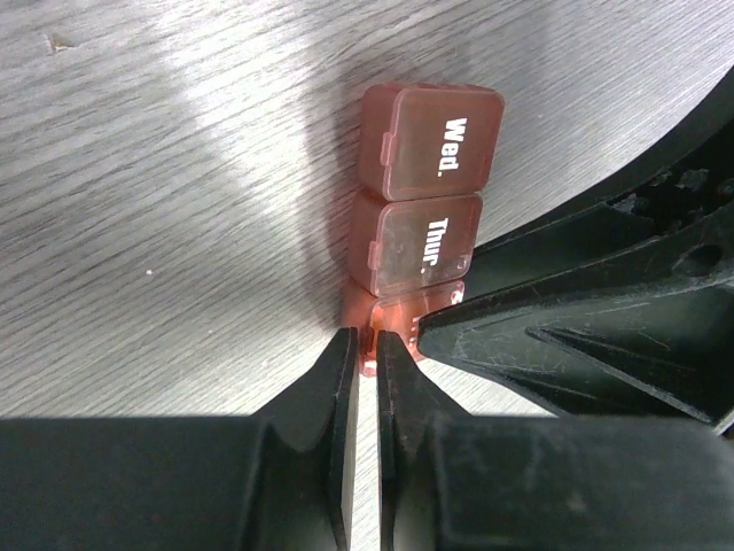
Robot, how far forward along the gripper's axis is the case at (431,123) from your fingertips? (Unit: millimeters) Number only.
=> 29
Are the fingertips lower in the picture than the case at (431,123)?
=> yes
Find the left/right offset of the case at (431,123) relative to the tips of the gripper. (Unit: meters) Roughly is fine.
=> 0.02 right
